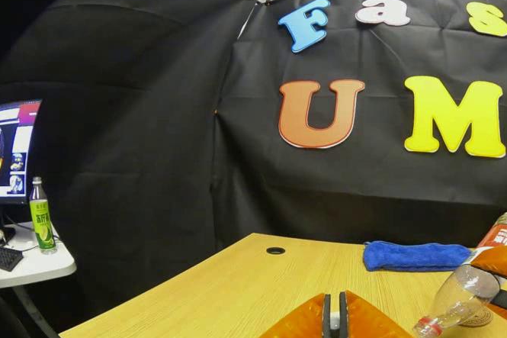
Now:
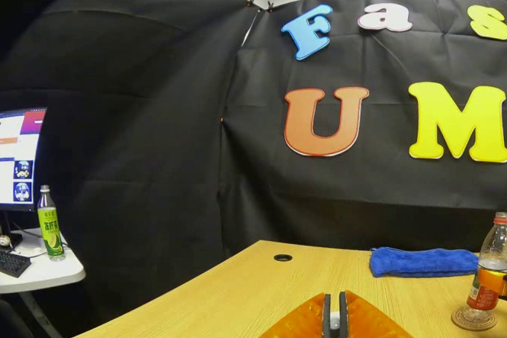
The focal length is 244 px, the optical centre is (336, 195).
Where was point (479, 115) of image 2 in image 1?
[476, 110]
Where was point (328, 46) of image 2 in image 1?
[324, 39]
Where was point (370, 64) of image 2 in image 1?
[366, 57]
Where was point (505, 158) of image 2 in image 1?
[501, 153]
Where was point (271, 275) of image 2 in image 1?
[263, 269]
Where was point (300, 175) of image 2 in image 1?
[294, 167]
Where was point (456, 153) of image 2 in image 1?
[451, 147]
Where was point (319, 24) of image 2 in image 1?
[316, 17]
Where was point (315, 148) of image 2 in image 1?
[309, 140]
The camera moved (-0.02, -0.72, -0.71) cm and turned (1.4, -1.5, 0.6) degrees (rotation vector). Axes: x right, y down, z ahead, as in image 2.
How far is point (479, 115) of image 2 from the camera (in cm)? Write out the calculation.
Same point in image 1: (476, 110)
Lens distortion: too large to triangulate
Estimated depth ≈ 67.0 cm
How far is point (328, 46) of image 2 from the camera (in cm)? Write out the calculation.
Same point in image 1: (324, 39)
Lens distortion: too large to triangulate
Estimated depth ≈ 84.5 cm
